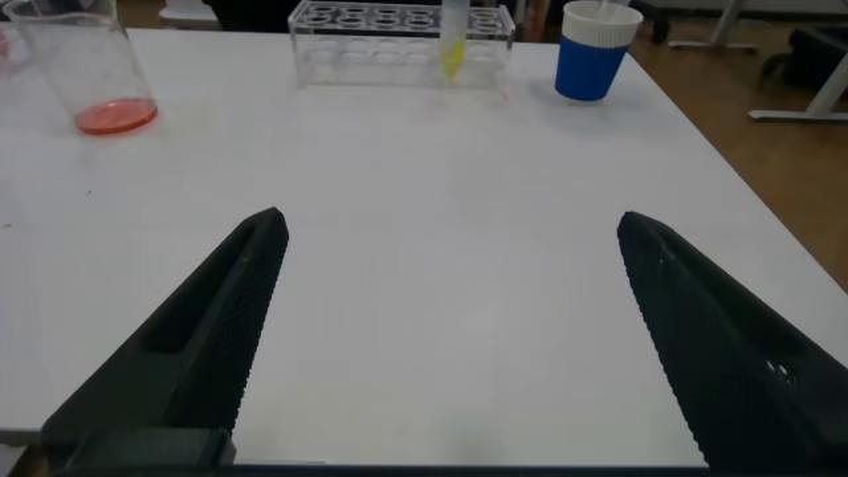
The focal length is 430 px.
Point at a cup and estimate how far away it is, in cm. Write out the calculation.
Location: (599, 24)
Opposite edges: (561, 47), (622, 55)
Apparent span = √((622 − 561)² + (55 − 47)²) = 62 px
Actual span ≈ 6.3 cm
Depth = focal length × actual span / apparent span = 430 × 6.3 / 62 = 43.7 cm
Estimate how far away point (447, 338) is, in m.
0.260
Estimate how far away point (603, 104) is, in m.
0.487
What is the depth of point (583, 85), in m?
0.466
